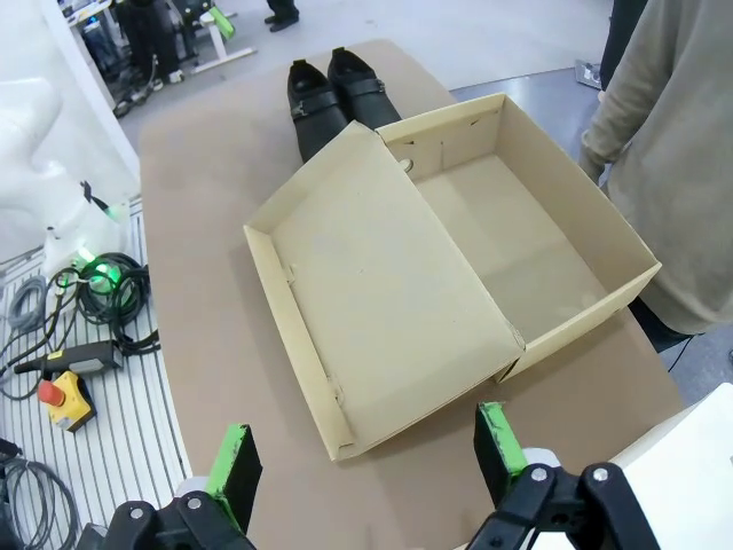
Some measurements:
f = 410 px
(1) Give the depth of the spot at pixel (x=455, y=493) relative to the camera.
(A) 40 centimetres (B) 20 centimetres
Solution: A
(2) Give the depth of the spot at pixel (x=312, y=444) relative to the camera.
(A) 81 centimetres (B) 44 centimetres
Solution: B
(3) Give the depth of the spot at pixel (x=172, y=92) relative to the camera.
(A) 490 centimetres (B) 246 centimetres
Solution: B
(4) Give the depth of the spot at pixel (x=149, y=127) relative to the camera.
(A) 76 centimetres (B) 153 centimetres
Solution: A
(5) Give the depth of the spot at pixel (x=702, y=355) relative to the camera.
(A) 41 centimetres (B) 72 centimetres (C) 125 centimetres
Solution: C
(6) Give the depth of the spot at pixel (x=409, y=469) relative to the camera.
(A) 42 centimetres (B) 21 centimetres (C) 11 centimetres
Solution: A
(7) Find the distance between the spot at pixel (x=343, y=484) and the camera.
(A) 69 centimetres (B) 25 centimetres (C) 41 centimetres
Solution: C
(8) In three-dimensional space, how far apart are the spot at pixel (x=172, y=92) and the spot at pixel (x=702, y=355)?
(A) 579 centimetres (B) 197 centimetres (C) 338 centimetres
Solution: C
